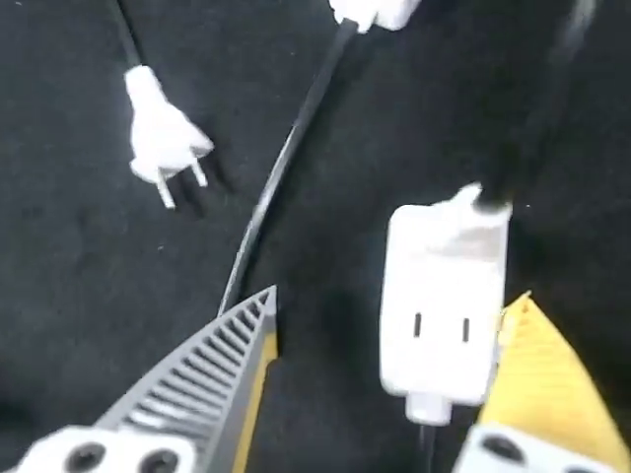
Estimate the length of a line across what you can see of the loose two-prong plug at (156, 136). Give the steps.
Real size ≈ 2.2 cm
Endpoints: (133, 156), (184, 113)
Size in pixels = √((184 − 133)² + (156 − 113)²) = 67 px
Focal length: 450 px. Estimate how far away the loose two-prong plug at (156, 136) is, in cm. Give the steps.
Distance from the camera = focal length × real size / size in pixels = 450 × 2.2 / 67 = 14.8 cm
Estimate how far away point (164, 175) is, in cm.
14.5
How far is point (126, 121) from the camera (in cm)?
15.7
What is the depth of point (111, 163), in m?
0.156
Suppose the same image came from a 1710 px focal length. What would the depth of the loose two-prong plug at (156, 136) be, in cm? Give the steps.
Distance from the camera = focal length × real size / size in pixels = 1710 × 2.2 / 67 = 56.1 cm
